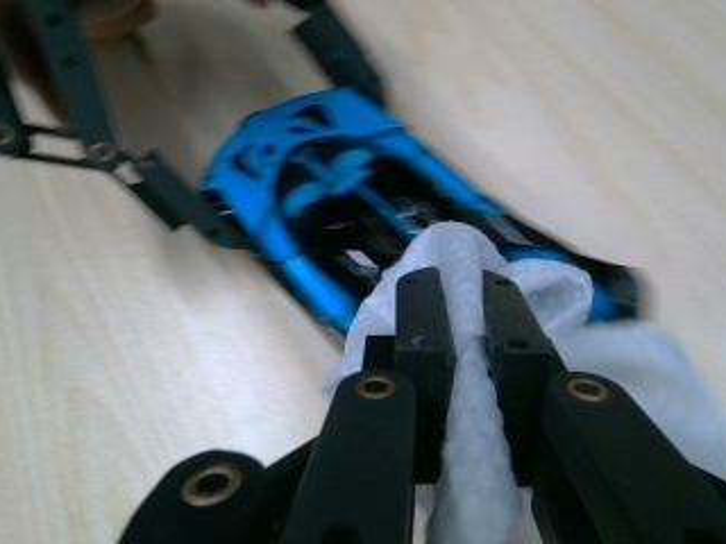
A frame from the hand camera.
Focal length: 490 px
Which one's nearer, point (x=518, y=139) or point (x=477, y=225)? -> point (x=477, y=225)
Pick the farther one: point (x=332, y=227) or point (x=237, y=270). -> point (x=237, y=270)
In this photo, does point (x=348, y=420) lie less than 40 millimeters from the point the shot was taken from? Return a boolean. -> false
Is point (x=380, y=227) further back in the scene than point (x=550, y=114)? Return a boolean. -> false
